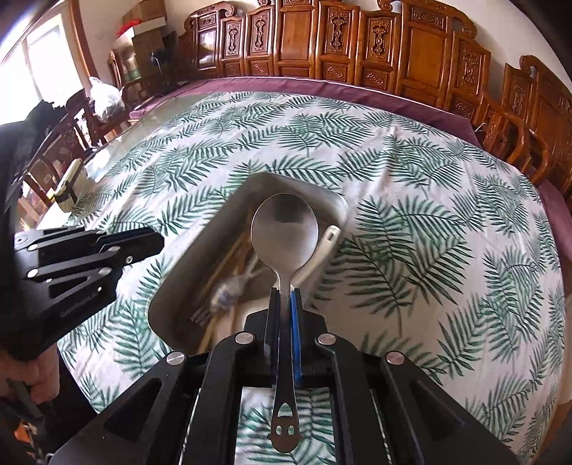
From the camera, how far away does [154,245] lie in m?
0.152

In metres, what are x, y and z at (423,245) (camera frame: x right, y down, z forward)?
(0.176, 0.005, 0.240)

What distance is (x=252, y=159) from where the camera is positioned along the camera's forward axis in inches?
14.07

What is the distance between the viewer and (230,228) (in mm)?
247

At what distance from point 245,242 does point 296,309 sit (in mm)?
166

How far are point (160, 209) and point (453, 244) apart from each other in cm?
43.8

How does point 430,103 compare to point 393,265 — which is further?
point 430,103

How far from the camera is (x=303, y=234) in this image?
0.139m

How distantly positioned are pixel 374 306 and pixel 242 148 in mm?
343

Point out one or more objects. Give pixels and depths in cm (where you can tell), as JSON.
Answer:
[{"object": "round table", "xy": [447, 215], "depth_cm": 26.1}, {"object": "tray", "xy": [171, 286], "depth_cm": 19.0}, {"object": "large steel spoon", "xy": [284, 233], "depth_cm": 13.9}, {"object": "small box", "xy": [67, 185]}]

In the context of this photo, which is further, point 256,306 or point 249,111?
point 249,111

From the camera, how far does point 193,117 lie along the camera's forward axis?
0.513 meters

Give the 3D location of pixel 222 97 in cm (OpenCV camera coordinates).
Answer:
(-20.3, -47.1, 58.7)

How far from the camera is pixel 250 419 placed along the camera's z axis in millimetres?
154

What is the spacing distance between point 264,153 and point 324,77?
989 mm

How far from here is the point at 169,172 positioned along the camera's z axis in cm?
36.8

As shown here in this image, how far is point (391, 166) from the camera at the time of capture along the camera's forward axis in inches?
12.79

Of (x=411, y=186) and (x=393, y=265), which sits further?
(x=411, y=186)
